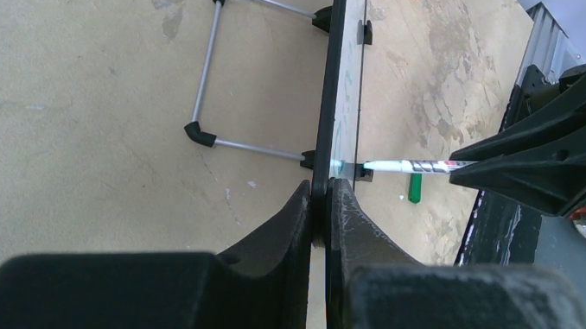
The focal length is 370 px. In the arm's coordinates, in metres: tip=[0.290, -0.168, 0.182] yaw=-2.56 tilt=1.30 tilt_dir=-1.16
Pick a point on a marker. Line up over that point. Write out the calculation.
Marker: pixel (410, 167)
Going straight down, the gripper lands at: (219, 236)
Offset right in the image ~ 0.115 m
Offset up in the image ~ 0.050 m
Image right, in the arm's axes = (cos(yaw), sin(yaw)) = (cos(-2.56), sin(-2.56)) = (-0.836, -0.549)
Image up, in the arm's axes = (-sin(yaw), cos(yaw)) = (0.549, -0.836)
Move = offset right * image right + offset up * image up = 0.115 * (-0.836, -0.549) + 0.050 * (0.549, -0.836) = (-0.069, -0.105) m
New position = tip + move = (0.290, -0.168) + (-0.069, -0.105) = (0.221, -0.273) m
Length of the move = sqrt((-0.069)**2 + (-0.105)**2) = 0.126 m
Lined up already (within 0.02 m)? 0.126 >= 0.02, so no
